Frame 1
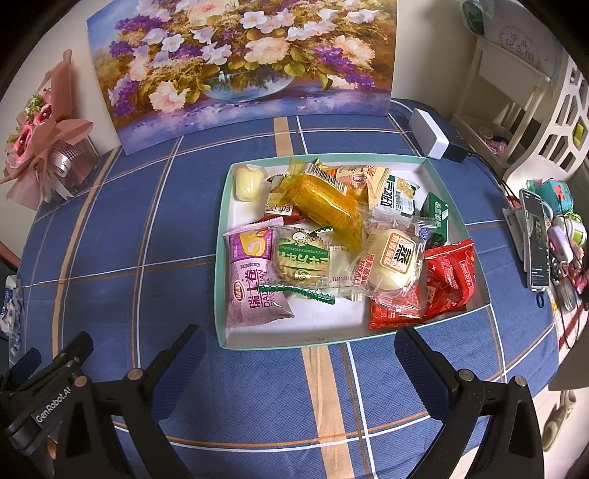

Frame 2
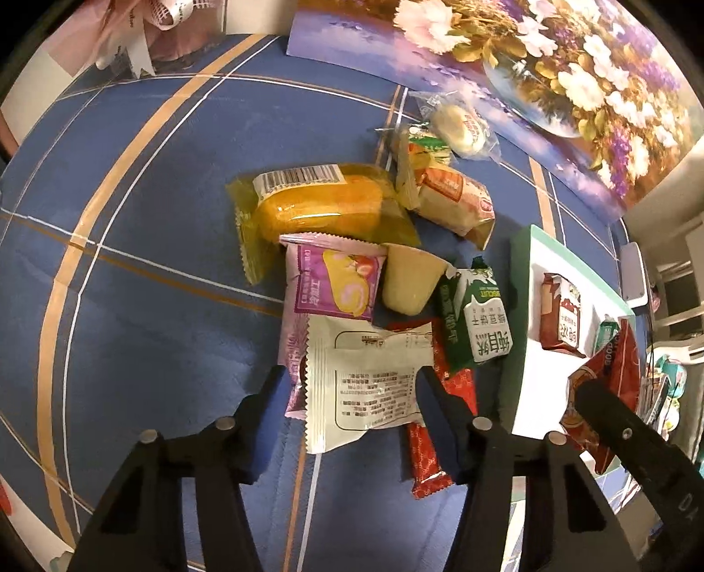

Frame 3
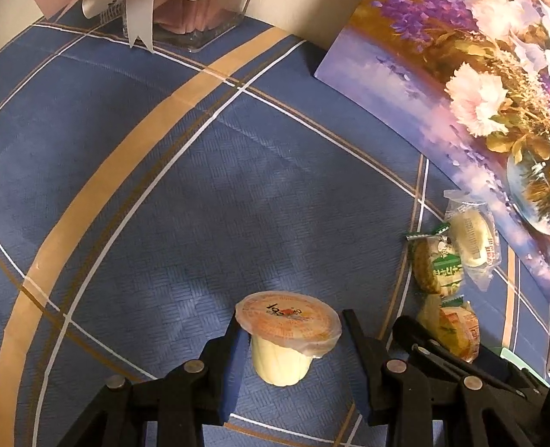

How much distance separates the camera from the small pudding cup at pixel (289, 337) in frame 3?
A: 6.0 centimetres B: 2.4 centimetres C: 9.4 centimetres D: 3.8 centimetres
C
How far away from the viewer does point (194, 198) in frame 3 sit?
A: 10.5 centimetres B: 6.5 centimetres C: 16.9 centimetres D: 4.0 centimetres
C
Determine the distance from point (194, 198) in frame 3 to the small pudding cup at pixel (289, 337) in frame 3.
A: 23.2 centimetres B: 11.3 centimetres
B
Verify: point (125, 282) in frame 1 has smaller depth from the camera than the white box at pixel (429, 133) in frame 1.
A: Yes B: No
A
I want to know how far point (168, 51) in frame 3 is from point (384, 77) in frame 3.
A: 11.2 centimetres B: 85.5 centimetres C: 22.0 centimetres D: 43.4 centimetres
C
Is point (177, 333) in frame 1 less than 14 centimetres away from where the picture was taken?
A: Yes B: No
B
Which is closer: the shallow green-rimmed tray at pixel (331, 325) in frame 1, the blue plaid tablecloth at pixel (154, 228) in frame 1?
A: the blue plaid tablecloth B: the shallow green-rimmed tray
B
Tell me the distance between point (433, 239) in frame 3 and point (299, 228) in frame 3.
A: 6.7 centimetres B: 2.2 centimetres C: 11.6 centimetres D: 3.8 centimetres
C
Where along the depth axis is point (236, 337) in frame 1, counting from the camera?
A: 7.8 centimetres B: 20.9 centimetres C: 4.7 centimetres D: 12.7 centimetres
B
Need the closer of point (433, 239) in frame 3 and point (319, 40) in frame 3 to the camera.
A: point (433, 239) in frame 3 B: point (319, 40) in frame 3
A
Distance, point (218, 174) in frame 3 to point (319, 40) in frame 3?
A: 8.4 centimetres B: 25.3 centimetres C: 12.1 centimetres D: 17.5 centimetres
B
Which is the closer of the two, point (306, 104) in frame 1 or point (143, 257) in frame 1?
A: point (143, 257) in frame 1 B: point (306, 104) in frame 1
A
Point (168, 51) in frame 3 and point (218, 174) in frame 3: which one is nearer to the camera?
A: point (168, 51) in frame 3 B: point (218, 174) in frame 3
B
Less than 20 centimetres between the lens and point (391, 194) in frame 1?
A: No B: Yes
A
